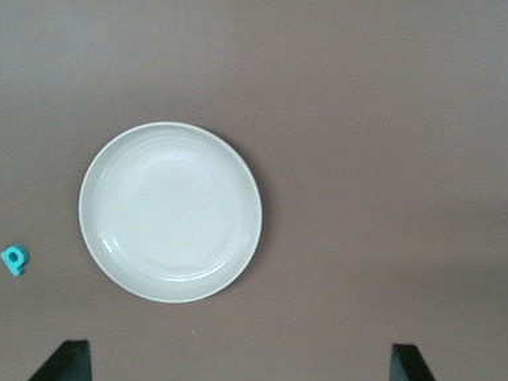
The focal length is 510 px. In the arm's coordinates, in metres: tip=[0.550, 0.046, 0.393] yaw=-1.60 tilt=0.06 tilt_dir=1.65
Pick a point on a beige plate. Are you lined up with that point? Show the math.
Beige plate: at (171, 212)
Spot straight below the gripper: (286, 180)
Gap right in the image ≈ -0.128 m
Gap up in the image ≈ -0.034 m
Image right, in the arm's axes = (cos(yaw), sin(yaw)) = (cos(-1.60), sin(-1.60)) = (-0.029, -1.000)
Image up, in the arm's axes = (-sin(yaw), cos(yaw)) = (1.000, -0.029)
Move = gap right * image right + gap up * image up = -0.128 * (-0.029, -1.000) + (-0.034) * (1.000, -0.029) = (-0.030, 0.129) m
Target = tip + move = (0.550, 0.046) + (-0.030, 0.129) = (0.520, 0.175) m
Distance to move = sqrt((-0.030)^2 + 0.129^2) = 0.132 m
Lined up (within 0.02 m)? 0.132 >= 0.02, so no
